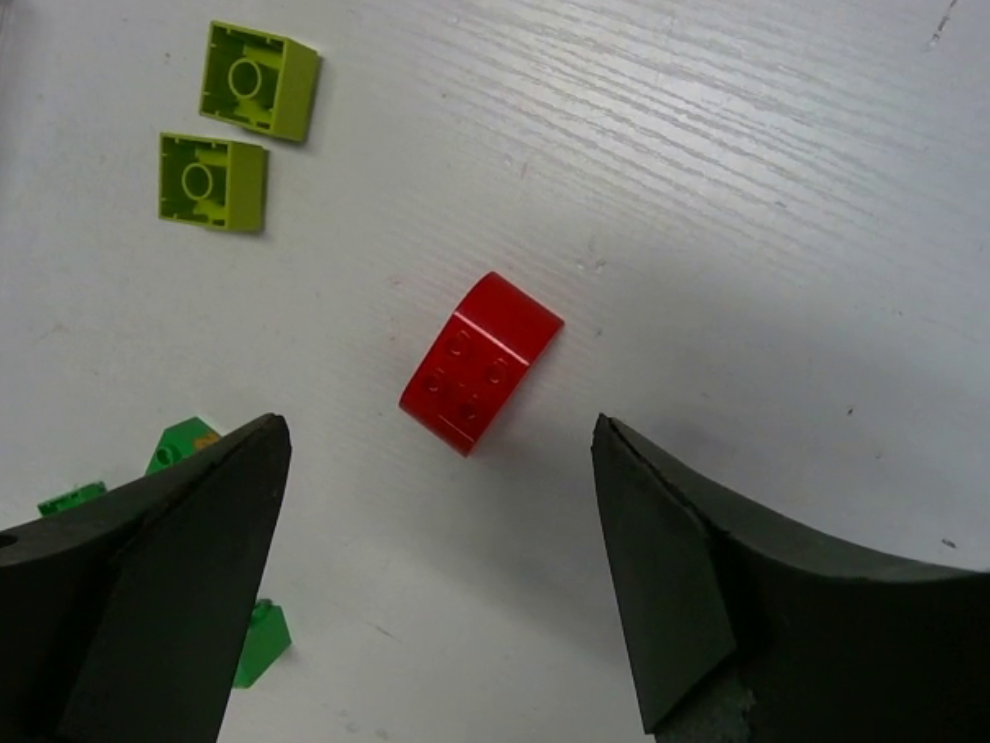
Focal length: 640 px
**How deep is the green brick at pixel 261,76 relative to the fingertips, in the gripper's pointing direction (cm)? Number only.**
13.0

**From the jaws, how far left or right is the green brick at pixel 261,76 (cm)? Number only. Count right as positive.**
-6.5

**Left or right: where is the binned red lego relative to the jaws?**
right

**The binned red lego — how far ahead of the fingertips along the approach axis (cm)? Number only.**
6.2

